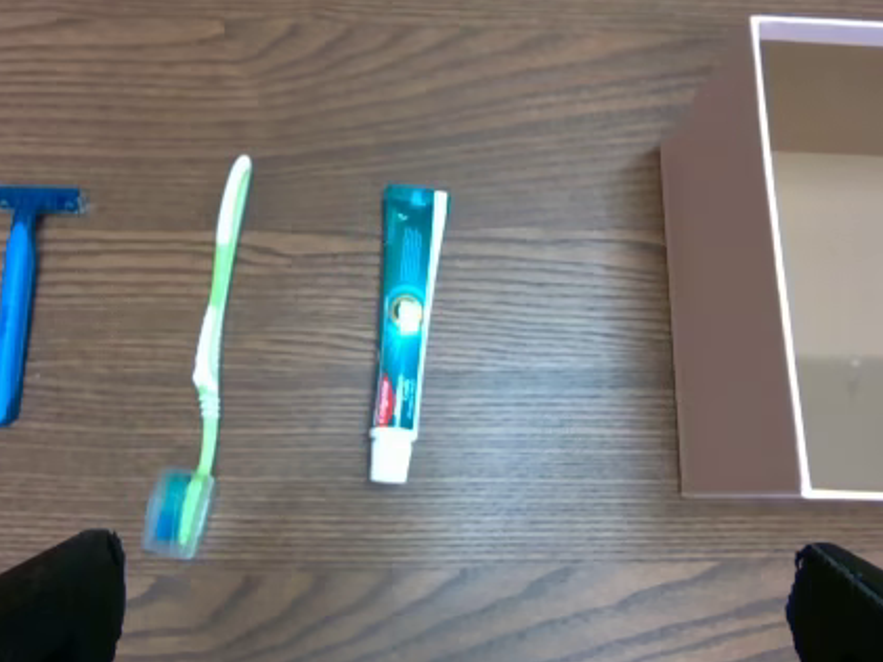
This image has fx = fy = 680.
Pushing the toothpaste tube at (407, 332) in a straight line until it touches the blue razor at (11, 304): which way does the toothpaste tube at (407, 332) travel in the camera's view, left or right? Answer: left
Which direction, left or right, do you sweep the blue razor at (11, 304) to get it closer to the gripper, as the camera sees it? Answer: right
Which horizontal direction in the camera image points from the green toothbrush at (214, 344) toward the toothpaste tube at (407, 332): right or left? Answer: right
